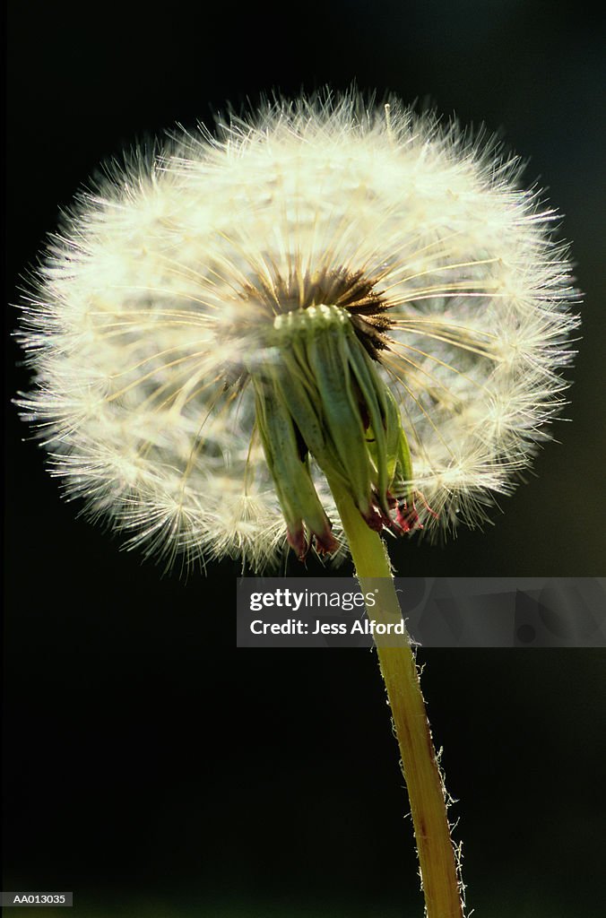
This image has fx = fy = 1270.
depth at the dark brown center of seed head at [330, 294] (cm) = 10
